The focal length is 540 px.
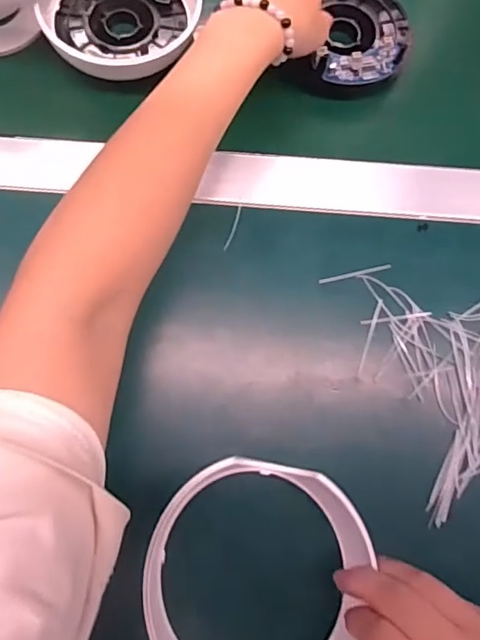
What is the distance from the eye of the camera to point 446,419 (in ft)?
1.167

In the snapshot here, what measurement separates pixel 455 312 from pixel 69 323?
0.837ft

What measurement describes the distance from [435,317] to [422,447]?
0.081 m

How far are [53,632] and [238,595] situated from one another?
6.59 inches

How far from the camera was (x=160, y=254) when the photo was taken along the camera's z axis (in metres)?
0.275

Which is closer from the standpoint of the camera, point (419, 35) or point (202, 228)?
point (202, 228)

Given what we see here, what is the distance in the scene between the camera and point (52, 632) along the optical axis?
183 millimetres

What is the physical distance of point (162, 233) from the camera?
0.270 metres

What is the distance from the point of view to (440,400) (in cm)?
35.8

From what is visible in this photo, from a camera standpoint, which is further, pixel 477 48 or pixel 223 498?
pixel 477 48

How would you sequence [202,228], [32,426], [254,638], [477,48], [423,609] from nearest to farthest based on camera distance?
[32,426] < [423,609] < [254,638] < [202,228] < [477,48]

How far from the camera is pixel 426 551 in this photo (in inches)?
13.46

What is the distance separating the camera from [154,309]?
34.0cm

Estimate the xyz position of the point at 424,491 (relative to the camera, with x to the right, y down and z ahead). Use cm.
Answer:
(10.8, 9.9, 34.8)

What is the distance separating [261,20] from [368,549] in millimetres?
295

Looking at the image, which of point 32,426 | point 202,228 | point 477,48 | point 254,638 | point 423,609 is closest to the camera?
point 32,426

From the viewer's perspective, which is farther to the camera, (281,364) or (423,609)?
(281,364)

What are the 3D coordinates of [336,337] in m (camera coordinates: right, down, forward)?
(0.061, 0.009, 0.360)

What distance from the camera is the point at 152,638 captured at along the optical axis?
10.89 inches

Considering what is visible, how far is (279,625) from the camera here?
32.7cm

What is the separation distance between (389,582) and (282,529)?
0.076 metres

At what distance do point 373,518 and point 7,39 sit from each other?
42.3cm

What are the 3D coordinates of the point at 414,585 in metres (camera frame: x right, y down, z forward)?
(0.082, 0.123, 0.286)
